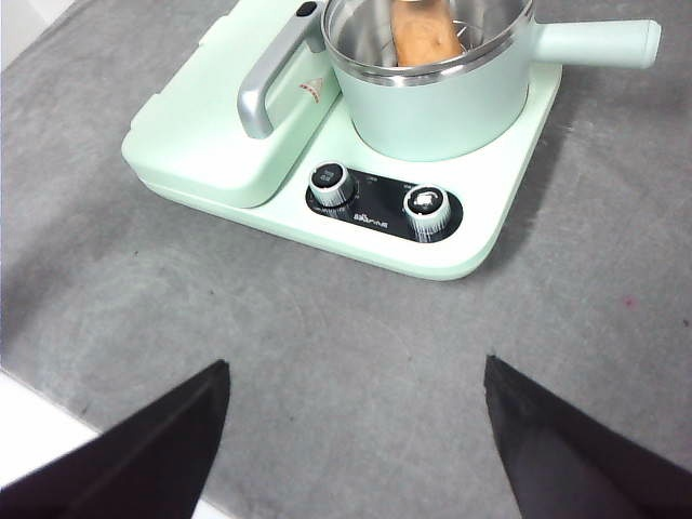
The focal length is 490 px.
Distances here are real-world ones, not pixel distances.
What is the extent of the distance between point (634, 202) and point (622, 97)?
0.121 m

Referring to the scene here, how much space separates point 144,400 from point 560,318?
34.4cm

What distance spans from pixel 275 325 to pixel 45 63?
0.648 meters

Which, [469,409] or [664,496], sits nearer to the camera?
[664,496]

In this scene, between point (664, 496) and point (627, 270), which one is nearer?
point (664, 496)

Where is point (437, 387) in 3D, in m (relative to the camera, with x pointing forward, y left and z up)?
(0.361, -0.061, -0.096)

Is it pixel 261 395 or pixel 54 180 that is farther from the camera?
pixel 54 180

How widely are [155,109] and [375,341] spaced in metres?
0.310

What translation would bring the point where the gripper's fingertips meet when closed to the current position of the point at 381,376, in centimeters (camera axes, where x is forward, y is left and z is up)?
(25.3, -1.9, -6.2)

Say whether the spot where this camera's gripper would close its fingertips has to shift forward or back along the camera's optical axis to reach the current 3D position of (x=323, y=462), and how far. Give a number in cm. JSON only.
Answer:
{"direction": "forward", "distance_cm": 23.1}

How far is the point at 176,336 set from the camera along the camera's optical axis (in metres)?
0.441

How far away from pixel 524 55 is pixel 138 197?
422mm

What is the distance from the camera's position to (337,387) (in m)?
0.380

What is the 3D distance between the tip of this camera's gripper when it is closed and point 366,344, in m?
0.273

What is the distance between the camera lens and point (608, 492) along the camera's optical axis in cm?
7.1

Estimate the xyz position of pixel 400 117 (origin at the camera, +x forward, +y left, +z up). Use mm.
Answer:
(367, -34, 106)

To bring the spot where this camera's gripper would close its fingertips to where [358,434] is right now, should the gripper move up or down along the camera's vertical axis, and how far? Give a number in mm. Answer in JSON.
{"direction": "down", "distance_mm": 100}

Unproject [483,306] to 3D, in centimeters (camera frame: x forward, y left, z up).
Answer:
(38.4, -10.2, -3.8)

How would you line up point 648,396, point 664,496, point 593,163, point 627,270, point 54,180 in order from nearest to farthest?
point 664,496, point 648,396, point 627,270, point 593,163, point 54,180

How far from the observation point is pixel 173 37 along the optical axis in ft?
2.327

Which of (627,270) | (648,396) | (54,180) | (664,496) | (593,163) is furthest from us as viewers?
(54,180)

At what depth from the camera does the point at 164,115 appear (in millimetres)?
466

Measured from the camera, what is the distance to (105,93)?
675 mm

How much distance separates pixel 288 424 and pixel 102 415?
6.70 inches

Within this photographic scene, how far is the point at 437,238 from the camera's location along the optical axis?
0.363 meters

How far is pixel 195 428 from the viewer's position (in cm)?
10.1

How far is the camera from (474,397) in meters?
0.351
